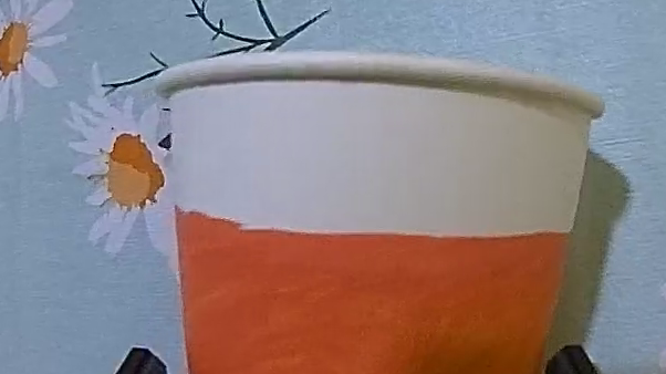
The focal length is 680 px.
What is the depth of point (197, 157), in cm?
9.5
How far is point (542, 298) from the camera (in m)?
0.097
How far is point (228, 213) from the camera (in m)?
0.091
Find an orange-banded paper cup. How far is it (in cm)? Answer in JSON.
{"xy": [373, 218], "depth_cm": 8.4}
